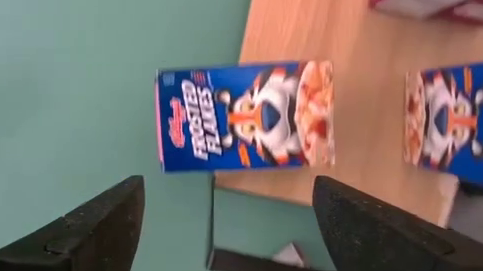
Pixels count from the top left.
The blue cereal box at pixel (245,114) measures 6.9 cm across.
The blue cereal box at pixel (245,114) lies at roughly 21.8 cm from the camera.
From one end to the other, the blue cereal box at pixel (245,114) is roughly 11.9 cm.
